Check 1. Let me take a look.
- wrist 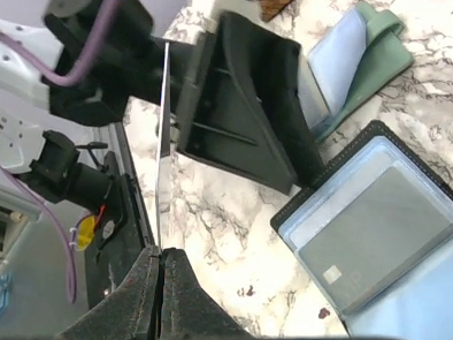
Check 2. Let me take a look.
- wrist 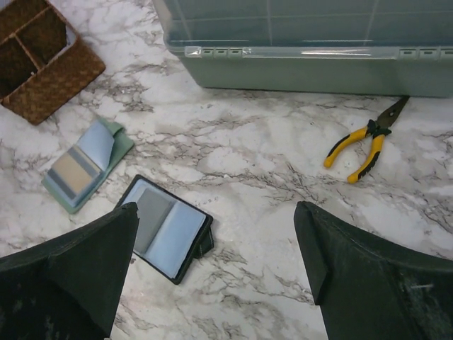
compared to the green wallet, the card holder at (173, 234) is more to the right in this shot.
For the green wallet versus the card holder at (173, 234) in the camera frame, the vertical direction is up.
